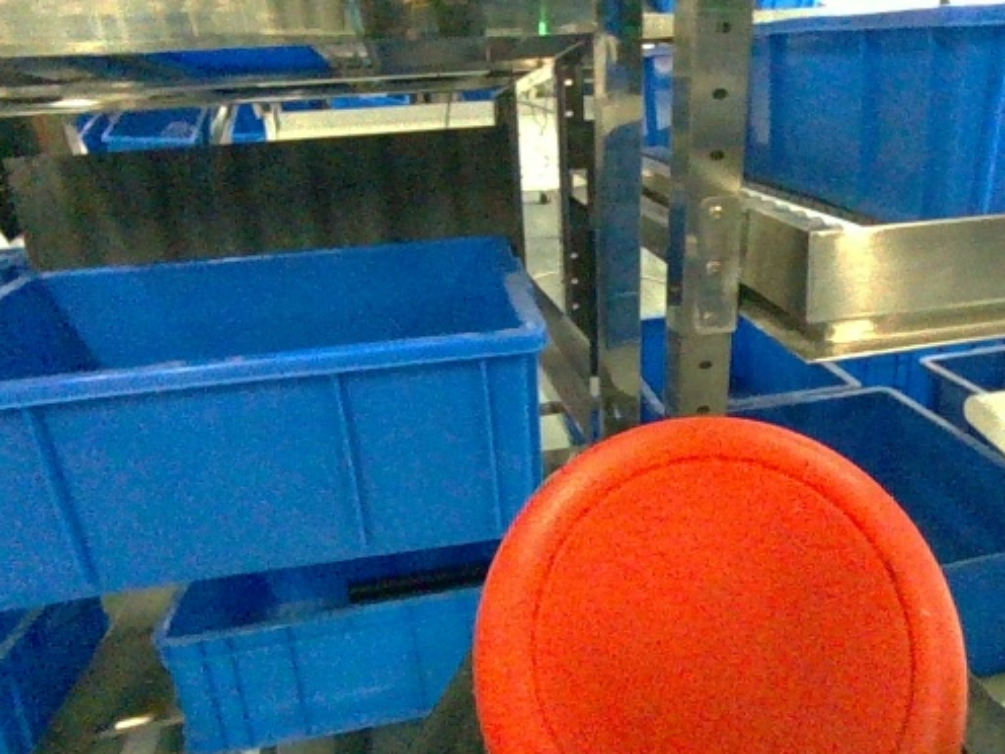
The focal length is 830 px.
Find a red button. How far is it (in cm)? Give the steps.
Location: (724, 647)
Edges: (477, 627), (961, 627)
Apparent size = 961 - 477 = 484 px
Real size ≈ 4.0 cm
Distance = focal length · real size / apparent size = 830 · 4.0 / 484 = 6.9 cm
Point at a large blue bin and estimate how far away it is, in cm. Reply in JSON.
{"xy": [250, 416], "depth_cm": 52.5}
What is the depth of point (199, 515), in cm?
54.6
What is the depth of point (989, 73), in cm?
57.4
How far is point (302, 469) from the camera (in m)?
0.547
